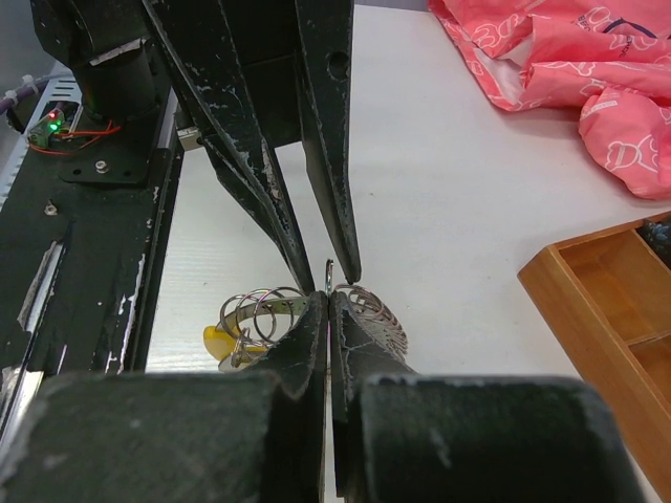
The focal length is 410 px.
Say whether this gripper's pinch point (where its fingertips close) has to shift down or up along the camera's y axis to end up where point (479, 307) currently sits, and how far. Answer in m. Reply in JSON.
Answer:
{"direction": "down", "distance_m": 0.028}

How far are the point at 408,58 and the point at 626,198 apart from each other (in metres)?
0.297

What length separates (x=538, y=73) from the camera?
414mm

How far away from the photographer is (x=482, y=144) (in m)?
0.442

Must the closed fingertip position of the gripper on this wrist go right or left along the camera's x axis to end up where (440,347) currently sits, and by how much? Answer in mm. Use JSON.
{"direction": "right", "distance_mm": 82}

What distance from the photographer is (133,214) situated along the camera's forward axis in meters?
0.331

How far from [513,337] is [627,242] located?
5.13 inches

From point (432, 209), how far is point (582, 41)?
276 mm

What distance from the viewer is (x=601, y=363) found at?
29.0 centimetres

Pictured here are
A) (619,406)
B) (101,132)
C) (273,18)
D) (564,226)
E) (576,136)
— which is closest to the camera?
(273,18)

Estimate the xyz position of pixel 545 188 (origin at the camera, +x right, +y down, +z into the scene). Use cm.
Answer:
(21.6, -6.7, 41.8)

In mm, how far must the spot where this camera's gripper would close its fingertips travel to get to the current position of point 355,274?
17

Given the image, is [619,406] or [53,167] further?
[53,167]

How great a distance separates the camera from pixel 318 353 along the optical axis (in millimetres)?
89

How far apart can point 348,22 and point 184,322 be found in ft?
0.765

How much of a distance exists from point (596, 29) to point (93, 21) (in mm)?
533

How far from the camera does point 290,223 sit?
0.149m

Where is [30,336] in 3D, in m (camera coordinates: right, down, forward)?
(-0.201, 0.056, 0.267)

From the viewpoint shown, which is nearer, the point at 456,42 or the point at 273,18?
the point at 273,18

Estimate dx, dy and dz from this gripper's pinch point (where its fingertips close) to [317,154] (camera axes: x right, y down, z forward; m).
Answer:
(-0.005, -0.053, 0.002)

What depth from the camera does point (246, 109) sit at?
0.133 m

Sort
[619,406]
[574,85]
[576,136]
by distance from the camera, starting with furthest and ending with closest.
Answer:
[576,136]
[574,85]
[619,406]

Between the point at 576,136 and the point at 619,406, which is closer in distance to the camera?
the point at 619,406

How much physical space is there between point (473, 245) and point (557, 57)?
268 millimetres

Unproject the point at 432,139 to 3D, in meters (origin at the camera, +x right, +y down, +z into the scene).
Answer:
(0.103, -0.120, 0.434)

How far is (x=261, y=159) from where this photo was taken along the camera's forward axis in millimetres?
140

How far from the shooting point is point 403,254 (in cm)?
35.0
